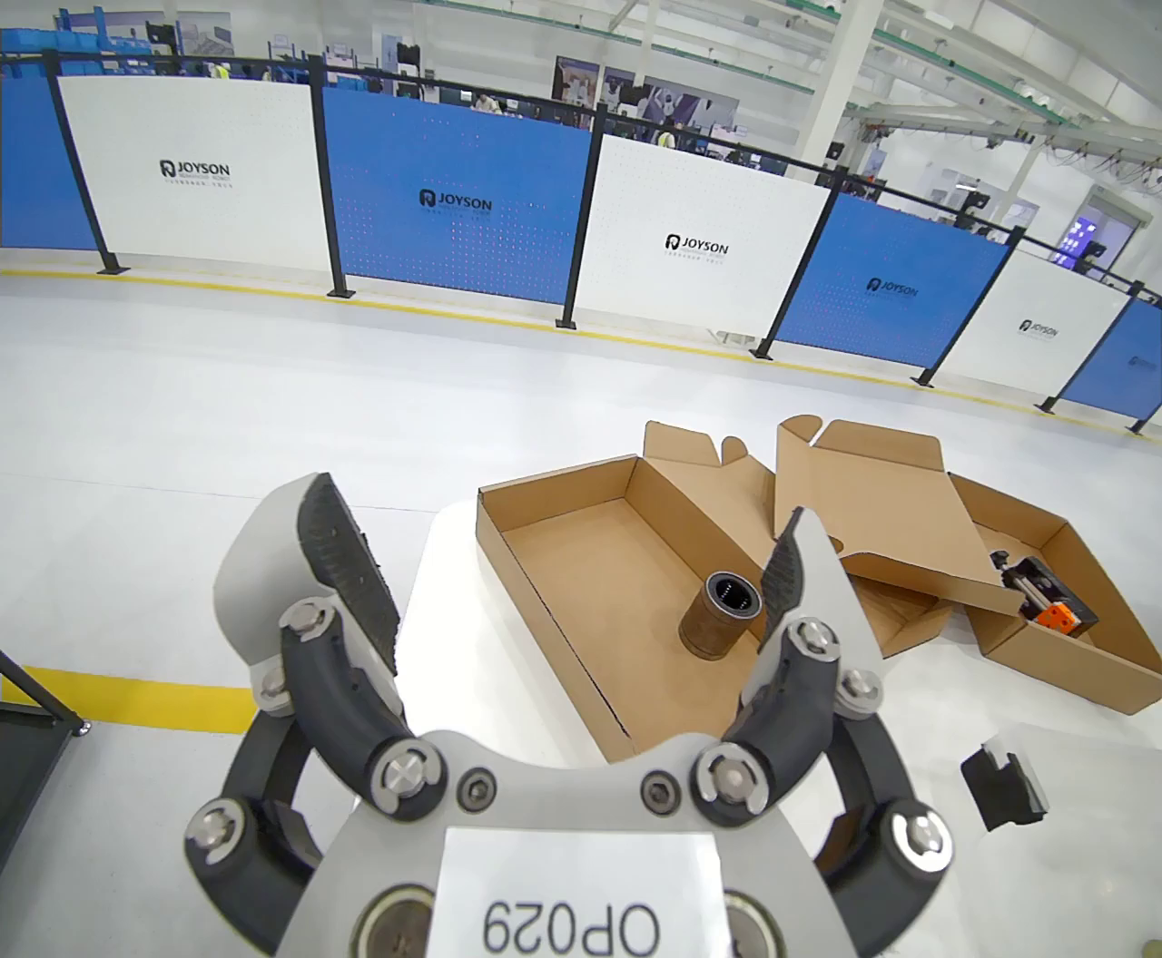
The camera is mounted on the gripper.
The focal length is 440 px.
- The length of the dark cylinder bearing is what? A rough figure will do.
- 8 centimeters.
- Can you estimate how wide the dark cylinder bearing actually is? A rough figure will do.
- 5 centimeters.
